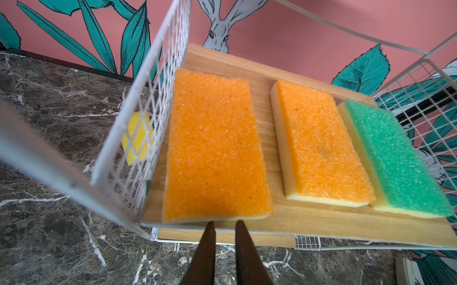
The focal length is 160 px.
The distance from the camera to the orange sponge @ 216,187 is 9.9 cm.
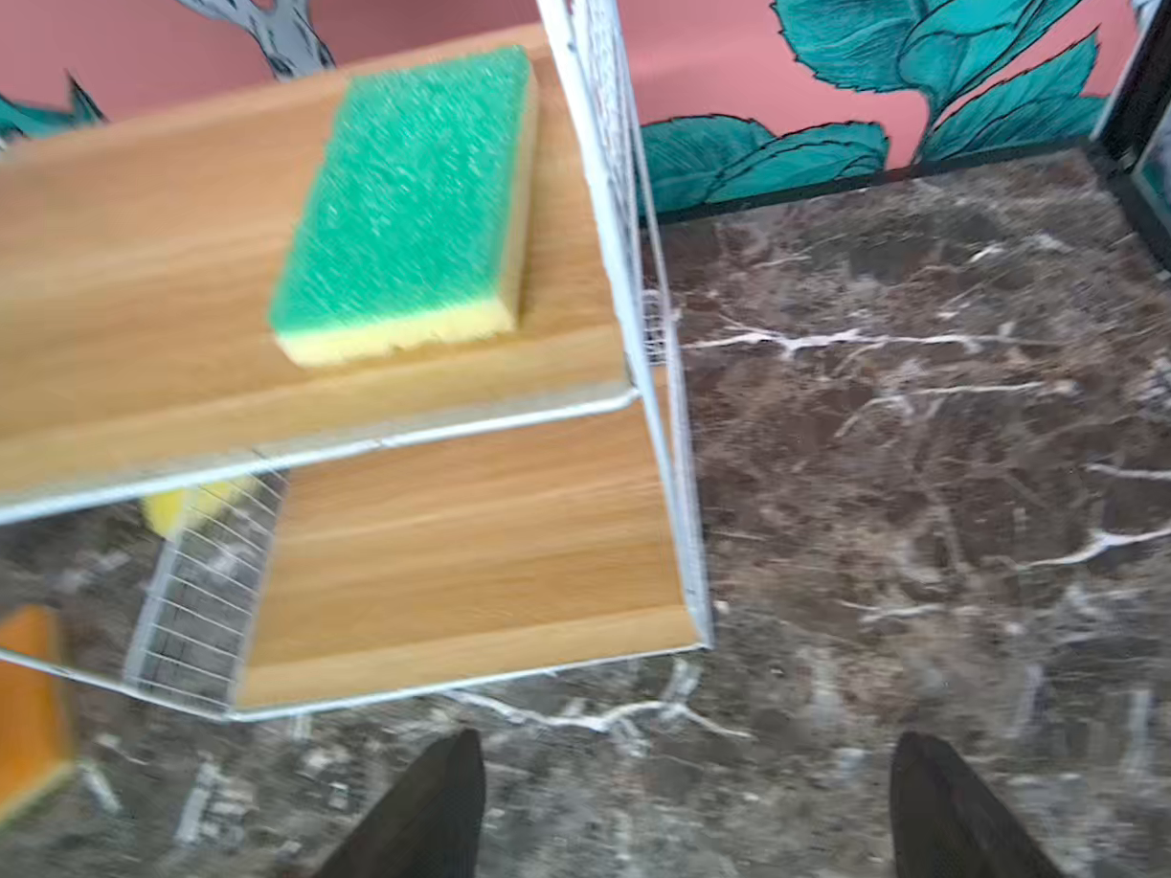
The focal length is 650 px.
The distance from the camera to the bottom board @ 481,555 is 42.3 cm.
